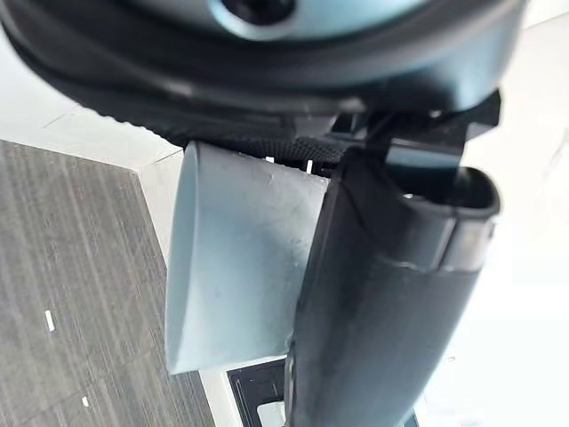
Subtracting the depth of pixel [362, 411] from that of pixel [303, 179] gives three centimetres.
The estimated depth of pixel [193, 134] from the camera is eight centimetres.
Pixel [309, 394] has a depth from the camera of eight centimetres.
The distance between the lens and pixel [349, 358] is seven centimetres.
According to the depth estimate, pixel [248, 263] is eight centimetres from the camera.
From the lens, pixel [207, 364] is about eight centimetres away.
